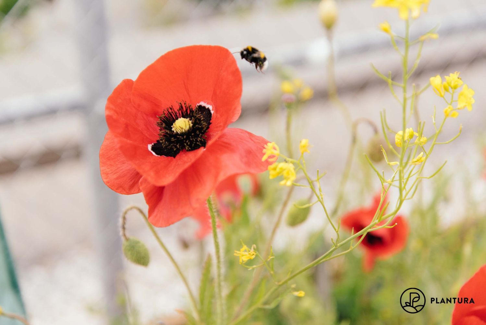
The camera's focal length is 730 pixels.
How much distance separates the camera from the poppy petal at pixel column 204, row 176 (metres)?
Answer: 0.335m
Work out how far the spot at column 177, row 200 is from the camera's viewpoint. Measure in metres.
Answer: 0.337m
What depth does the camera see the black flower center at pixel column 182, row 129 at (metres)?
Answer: 0.372m
